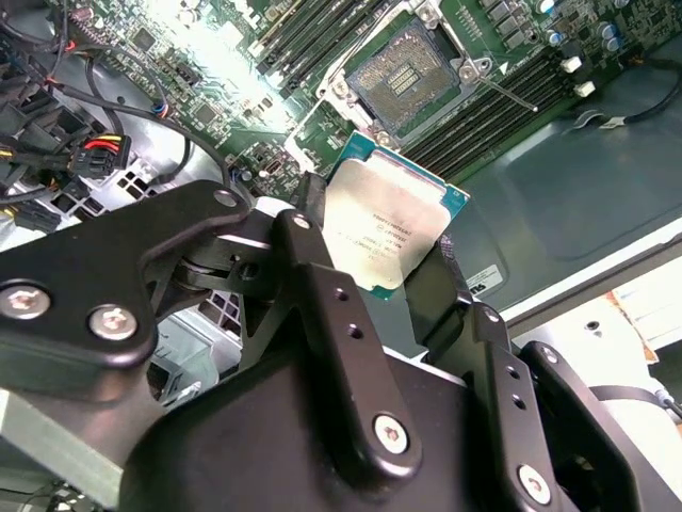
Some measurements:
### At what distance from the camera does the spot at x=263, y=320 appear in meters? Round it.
0.10

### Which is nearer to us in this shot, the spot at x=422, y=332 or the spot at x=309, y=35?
spot at x=422, y=332

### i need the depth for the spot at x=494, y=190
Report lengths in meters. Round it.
0.30

